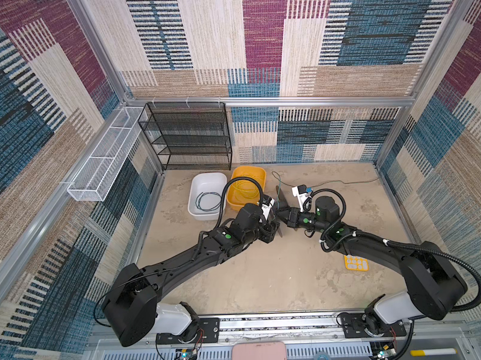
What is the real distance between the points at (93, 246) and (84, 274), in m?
0.090
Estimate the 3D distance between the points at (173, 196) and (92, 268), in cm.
44.1
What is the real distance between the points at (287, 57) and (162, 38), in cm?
44.7
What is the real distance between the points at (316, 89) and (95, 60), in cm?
83.6
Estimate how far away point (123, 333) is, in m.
0.407
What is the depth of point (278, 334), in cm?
73.8
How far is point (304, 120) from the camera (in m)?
1.087
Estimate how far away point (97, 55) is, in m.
0.803
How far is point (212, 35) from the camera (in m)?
0.788
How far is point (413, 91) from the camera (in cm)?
96.0
